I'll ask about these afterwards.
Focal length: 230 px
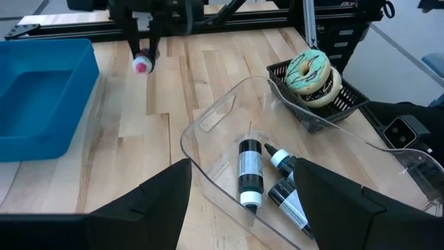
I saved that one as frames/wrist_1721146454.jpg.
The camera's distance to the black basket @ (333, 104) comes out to 42.5 cm.
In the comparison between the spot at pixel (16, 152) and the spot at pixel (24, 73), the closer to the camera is the spot at pixel (16, 152).
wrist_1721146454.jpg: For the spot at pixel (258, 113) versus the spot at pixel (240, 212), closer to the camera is the spot at pixel (240, 212).
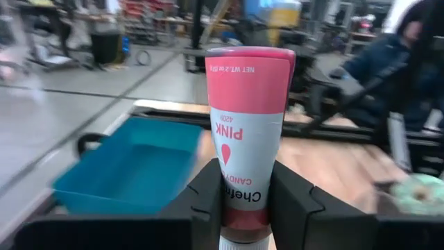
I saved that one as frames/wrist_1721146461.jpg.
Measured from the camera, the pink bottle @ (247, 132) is 7.5 cm away.
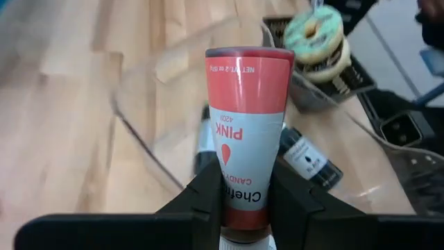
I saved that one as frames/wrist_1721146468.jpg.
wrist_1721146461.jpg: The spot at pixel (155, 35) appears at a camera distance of 492.3 cm.
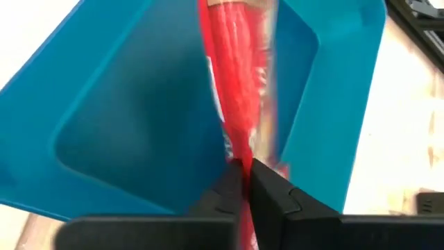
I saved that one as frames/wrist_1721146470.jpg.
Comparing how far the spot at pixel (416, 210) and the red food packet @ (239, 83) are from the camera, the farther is the spot at pixel (416, 210).
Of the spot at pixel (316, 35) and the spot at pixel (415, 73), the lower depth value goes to the spot at pixel (316, 35).
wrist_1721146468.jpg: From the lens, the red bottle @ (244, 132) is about 7.5 cm away.
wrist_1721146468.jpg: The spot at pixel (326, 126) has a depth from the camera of 32.2 cm.
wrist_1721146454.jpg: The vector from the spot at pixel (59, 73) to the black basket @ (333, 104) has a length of 57.5 cm.
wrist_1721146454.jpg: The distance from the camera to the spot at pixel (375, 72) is 187.1 cm.
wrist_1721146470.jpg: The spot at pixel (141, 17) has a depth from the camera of 16.0 cm.
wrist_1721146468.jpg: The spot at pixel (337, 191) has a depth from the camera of 27.4 cm.
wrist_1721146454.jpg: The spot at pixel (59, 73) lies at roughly 48.5 cm from the camera.
